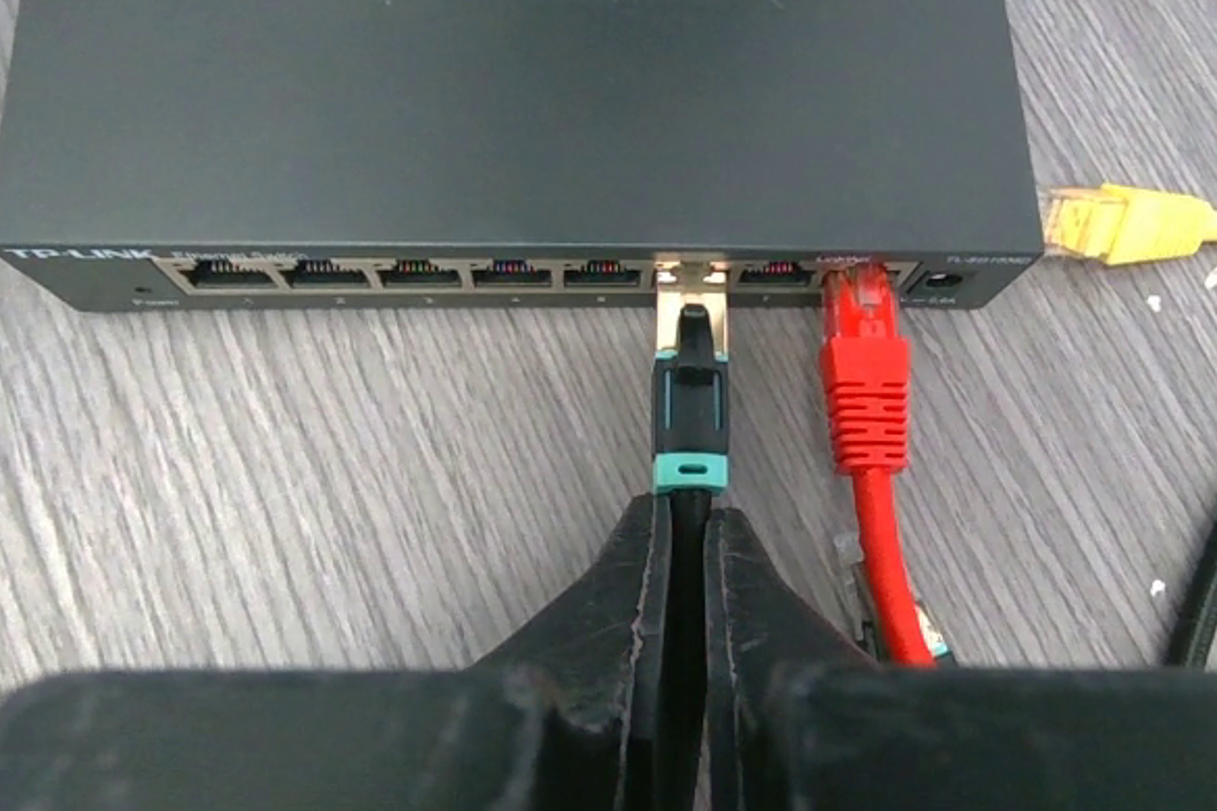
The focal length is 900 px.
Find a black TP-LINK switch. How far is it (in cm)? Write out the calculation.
Location: (350, 111)
Edge pixels: (5, 114), (1020, 114)
Span in the image = 1020 - 5 = 1015 px
Real span ≈ 15.7 cm
Distance = focal length * real span / span in the image = 900 * 15.7 / 1015 = 13.9 cm
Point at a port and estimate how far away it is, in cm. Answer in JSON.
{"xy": [602, 273], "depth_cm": 14.7}
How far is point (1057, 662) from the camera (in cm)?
15.7
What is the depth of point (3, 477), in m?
0.141
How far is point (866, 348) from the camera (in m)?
0.147
